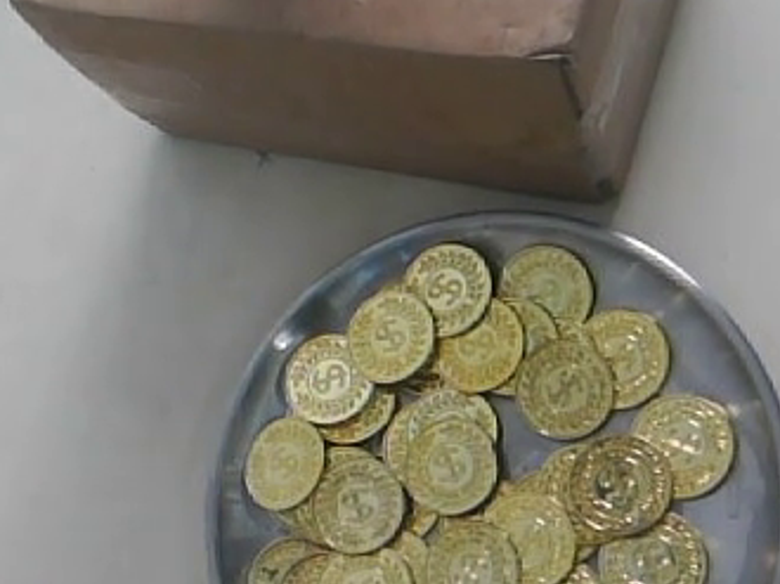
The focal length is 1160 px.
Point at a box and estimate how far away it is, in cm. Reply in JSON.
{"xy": [462, 24], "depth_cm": 32.3}
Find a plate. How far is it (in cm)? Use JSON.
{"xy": [745, 521], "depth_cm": 36.8}
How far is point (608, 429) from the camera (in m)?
0.391
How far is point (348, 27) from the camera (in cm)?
33.6
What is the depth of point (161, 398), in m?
0.453
